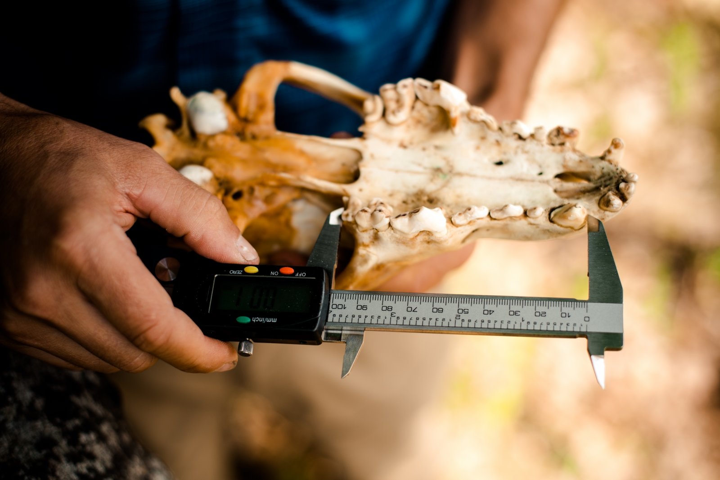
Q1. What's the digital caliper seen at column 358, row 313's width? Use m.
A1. 0.065 meters

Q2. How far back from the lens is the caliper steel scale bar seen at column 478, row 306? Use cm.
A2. 25.2 centimeters

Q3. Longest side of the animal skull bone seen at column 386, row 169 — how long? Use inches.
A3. 8.4 inches

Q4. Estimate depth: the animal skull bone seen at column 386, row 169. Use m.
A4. 0.292 meters

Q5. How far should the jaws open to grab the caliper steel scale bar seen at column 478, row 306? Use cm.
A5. 1.4 centimeters

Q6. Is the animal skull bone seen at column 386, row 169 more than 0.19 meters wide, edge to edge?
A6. no

